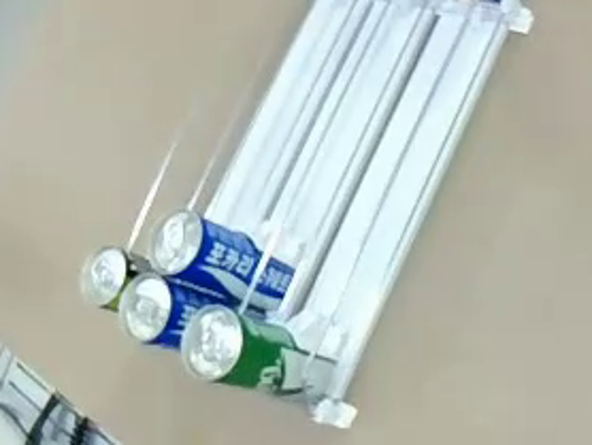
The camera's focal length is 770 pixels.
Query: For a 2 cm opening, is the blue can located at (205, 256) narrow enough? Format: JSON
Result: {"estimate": false}
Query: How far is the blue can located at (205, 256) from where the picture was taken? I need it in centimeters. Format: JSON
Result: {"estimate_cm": 54.8}
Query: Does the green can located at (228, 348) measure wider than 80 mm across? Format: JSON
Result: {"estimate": false}
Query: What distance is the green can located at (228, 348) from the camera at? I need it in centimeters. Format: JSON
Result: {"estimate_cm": 50.5}
